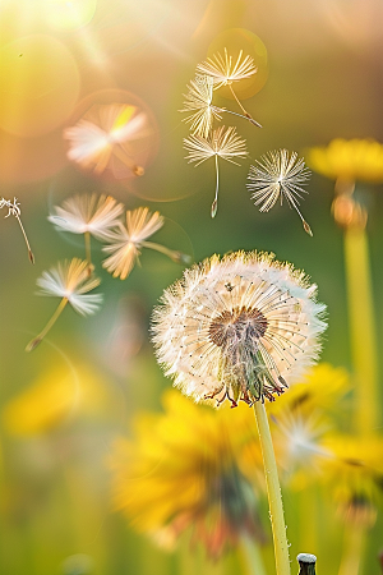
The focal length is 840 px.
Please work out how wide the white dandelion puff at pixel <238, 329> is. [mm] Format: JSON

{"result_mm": 40}

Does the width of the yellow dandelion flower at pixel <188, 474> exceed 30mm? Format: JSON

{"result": true}

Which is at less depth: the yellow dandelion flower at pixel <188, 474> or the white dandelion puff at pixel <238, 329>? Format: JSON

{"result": "white dandelion puff"}

